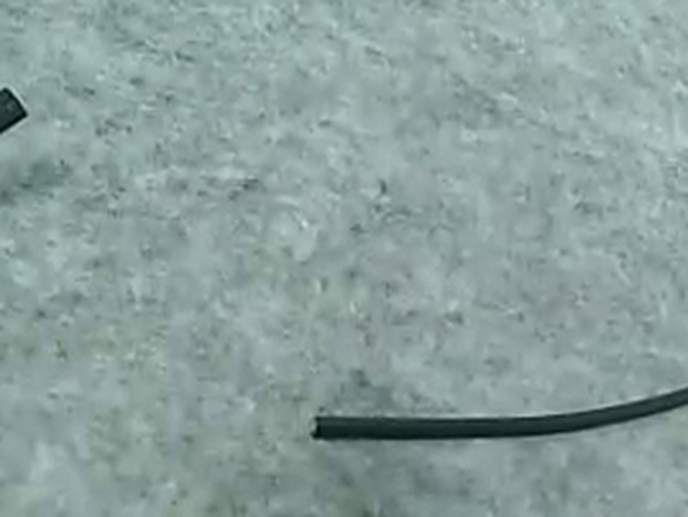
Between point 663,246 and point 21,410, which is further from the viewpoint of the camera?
point 663,246

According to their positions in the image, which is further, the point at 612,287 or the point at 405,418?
the point at 612,287

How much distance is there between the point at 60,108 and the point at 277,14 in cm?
5.9

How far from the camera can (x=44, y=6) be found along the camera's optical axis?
0.801ft

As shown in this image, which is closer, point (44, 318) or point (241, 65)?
point (44, 318)

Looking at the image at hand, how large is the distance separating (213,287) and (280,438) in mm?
32

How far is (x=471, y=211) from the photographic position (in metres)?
0.250

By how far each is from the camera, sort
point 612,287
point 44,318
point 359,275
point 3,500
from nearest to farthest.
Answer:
point 3,500 < point 44,318 < point 359,275 < point 612,287

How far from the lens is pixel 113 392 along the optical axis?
19.5cm

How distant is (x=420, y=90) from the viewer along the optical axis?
0.879 feet

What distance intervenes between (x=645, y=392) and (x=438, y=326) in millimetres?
47

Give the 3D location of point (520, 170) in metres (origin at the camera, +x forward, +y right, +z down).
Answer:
(0.263, 0.040, -0.020)

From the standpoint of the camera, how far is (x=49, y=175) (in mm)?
219

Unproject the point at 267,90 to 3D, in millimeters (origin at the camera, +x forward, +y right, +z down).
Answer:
(251, -16, -35)

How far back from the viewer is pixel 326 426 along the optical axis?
0.201 m

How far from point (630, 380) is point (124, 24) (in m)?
0.127

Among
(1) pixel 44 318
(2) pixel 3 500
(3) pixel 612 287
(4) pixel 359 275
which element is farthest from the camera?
(3) pixel 612 287

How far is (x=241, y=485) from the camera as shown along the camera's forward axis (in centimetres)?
19.2

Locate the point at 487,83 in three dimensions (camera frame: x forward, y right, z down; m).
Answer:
(0.277, 0.034, -0.042)

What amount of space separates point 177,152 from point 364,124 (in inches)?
1.72

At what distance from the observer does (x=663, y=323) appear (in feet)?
0.814

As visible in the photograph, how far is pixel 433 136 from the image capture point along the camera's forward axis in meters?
0.260

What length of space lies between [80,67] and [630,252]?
12.3 centimetres
